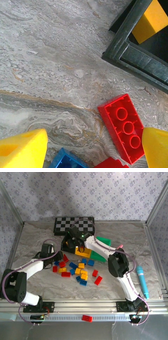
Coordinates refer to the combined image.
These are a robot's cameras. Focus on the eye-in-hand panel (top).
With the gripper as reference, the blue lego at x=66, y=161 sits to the left.
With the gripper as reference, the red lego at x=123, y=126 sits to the right.
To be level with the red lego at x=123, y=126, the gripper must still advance 0.04 metres.
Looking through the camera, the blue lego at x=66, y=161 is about 0.12 metres away.
